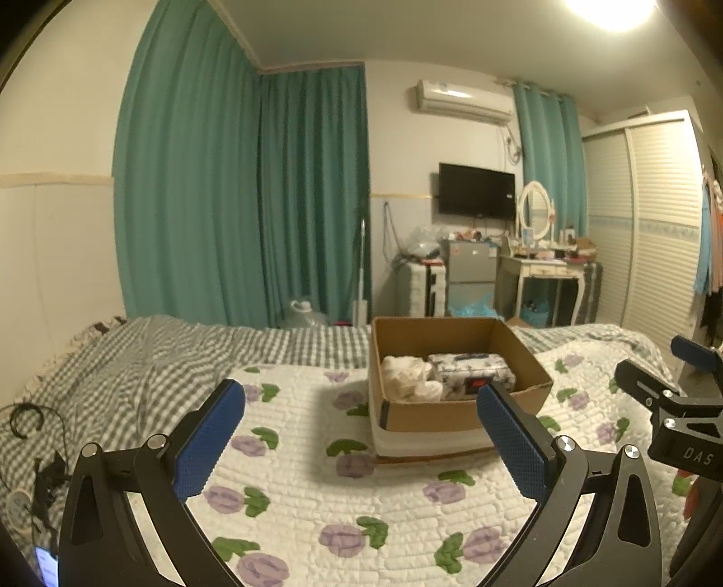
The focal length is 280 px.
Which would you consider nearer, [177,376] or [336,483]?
[336,483]

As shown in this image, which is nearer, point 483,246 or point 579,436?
point 579,436

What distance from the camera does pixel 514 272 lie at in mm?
1901

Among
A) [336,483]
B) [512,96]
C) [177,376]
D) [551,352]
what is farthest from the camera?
[512,96]

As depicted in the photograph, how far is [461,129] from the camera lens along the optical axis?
190.3 centimetres

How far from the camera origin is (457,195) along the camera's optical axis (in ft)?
6.58

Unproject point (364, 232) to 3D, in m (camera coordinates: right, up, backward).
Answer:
(0.051, 0.573, -2.185)

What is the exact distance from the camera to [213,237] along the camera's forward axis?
1.39 metres

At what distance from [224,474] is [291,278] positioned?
210.7 cm

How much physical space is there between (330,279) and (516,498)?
2140 mm

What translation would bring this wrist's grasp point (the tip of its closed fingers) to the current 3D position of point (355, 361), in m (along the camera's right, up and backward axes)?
(-0.005, -0.073, -0.381)

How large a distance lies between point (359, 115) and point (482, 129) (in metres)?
1.07

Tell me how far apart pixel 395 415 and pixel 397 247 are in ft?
6.66

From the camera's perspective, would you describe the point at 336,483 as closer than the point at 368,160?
Yes

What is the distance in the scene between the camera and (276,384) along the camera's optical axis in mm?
429

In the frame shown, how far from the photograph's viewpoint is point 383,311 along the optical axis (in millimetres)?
2311

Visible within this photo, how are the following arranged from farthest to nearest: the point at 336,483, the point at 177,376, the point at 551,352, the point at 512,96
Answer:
1. the point at 512,96
2. the point at 551,352
3. the point at 177,376
4. the point at 336,483

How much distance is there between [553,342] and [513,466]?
0.60m

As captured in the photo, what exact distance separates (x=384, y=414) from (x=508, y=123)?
8.975 feet

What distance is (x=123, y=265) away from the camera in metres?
0.67

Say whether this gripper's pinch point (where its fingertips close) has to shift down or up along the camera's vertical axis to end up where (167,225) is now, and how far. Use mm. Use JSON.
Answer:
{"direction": "up", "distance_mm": 377}

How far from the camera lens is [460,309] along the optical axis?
5.663ft

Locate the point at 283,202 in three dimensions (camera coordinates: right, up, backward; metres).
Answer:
(-0.610, 0.828, -2.107)

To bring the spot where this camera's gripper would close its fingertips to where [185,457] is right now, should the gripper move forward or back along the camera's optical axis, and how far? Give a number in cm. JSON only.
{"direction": "back", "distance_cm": 7.0}

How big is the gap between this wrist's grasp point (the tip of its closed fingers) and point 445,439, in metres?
0.20

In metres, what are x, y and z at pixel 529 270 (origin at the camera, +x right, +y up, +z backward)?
(1.280, 0.251, -1.791)

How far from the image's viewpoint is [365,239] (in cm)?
219.1
